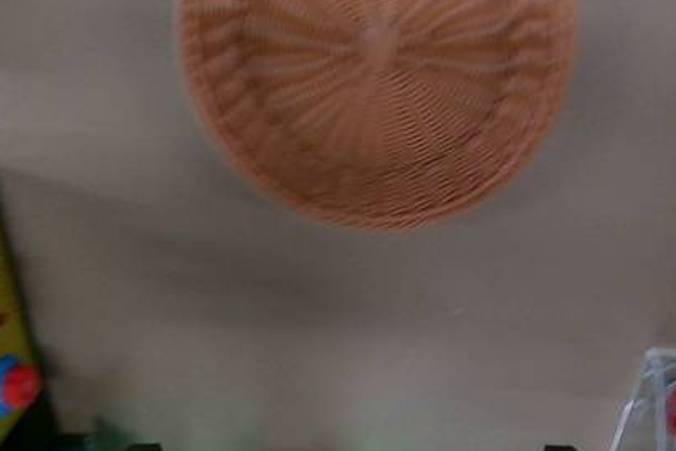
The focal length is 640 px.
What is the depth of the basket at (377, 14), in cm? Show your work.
True size ~ 29.2 cm
Edge pixels: (180, 37), (574, 37)
Apparent size = 574 - 180 = 394 px
Distance = focal length * true size / apparent size = 640 * 29.2 / 394 = 47.4 cm
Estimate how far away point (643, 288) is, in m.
0.633
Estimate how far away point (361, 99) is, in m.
0.538
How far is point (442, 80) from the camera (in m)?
0.531
